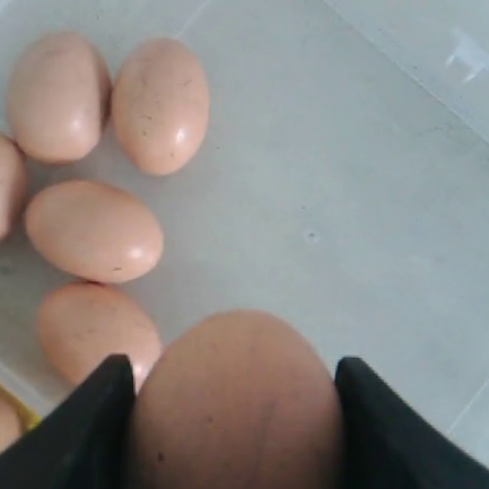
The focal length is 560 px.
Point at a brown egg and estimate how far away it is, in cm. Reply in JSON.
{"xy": [234, 452], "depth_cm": 8.7}
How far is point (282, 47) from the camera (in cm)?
28.2
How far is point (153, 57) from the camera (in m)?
0.228
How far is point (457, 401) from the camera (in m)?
0.273
